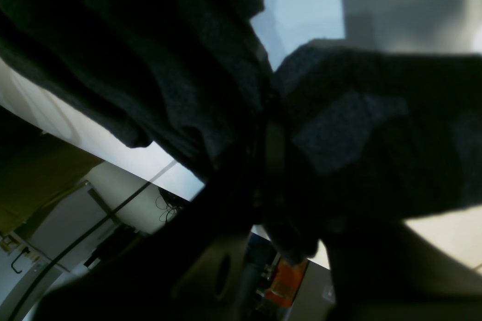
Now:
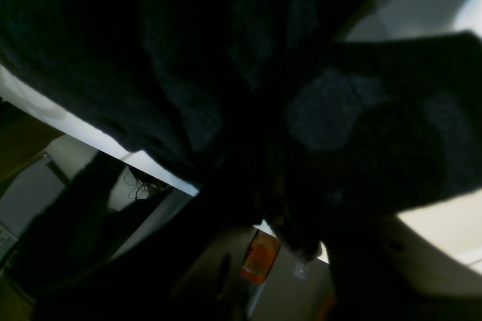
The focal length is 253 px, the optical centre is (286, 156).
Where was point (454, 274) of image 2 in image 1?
on the gripper
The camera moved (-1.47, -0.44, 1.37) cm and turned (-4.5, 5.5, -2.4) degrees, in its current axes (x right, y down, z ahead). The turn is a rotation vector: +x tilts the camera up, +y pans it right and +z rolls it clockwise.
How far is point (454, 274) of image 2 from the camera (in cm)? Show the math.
In image 1: it moves with the camera, so can't triangulate
Depth ≈ 5.0 cm
